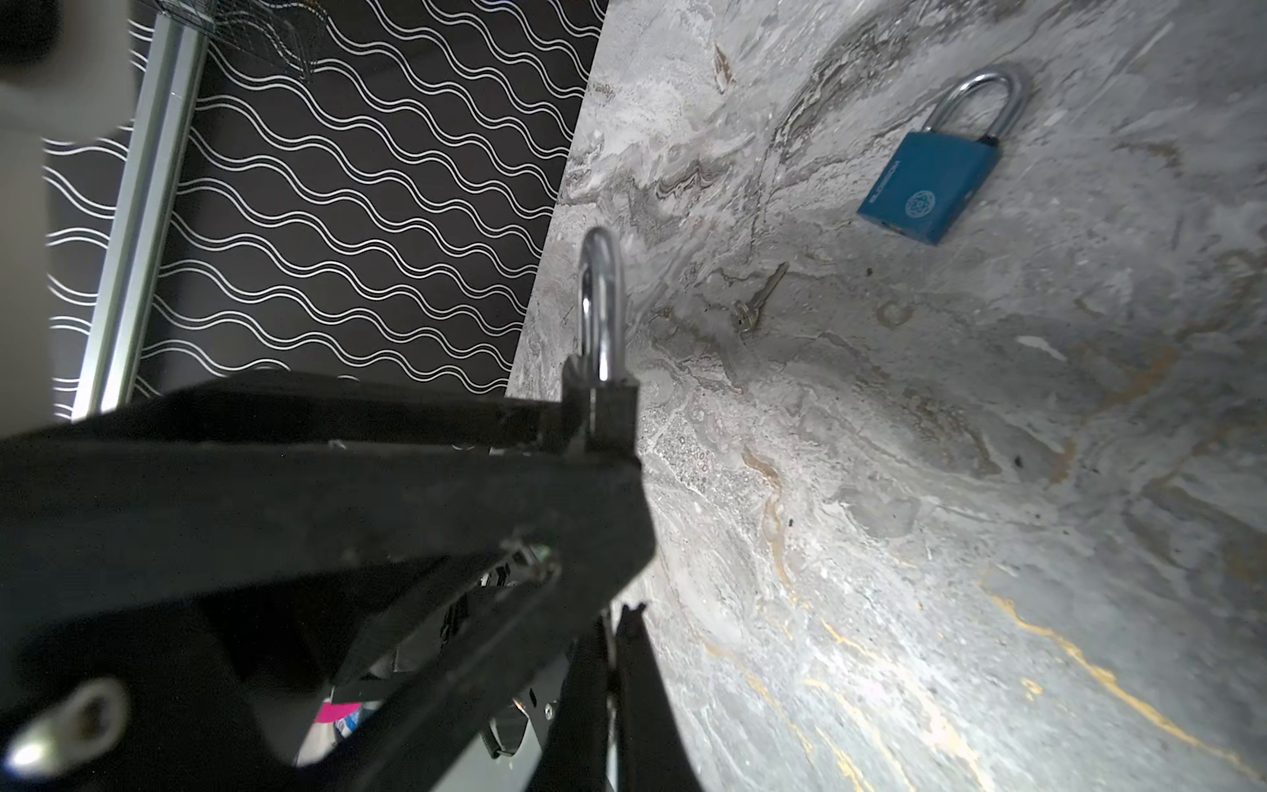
> Suppose both were swapped for identical balls at the same spots. Which ball would appear tinier, the padlock or the small silver key at (746, 309)?
The small silver key.
> Interpolating halfway from the padlock toward the small silver key at (746, 309), is the new point to the left or right of where you started?
Left.
> To slide the padlock toward the small silver key at (746, 309), which way should I push it, right or left, from the camera's view?
Left.
